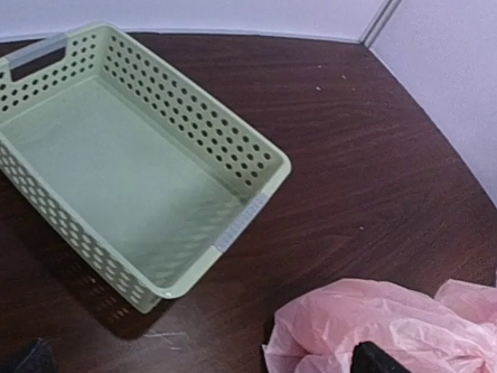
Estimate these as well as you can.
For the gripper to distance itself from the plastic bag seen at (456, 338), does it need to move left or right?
left
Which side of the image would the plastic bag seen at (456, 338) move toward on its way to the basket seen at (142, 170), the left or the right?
left
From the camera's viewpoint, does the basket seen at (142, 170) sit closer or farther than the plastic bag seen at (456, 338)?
farther
